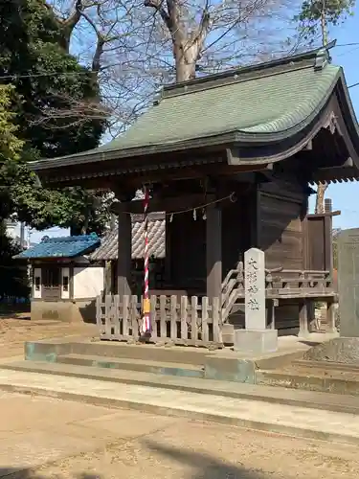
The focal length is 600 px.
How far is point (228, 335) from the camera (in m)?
11.211
